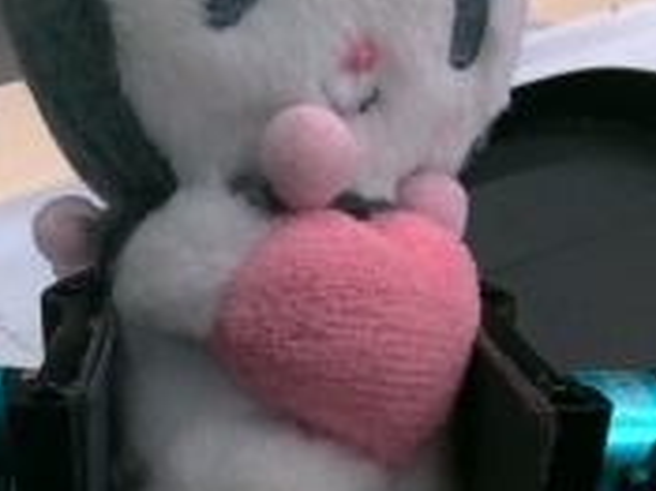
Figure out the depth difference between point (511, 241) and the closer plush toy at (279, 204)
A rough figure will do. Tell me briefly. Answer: Point (511, 241) is 27 cm farther back.
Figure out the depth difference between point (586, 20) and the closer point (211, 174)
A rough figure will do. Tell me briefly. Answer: Point (586, 20) is 37 cm farther back.
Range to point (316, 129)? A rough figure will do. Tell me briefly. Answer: 7 cm or so.
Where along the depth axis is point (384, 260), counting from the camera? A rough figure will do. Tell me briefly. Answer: Maybe 6 cm.
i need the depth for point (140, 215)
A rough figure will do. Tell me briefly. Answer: 7 cm or so.
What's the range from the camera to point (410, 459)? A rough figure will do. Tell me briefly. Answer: That's 8 cm.
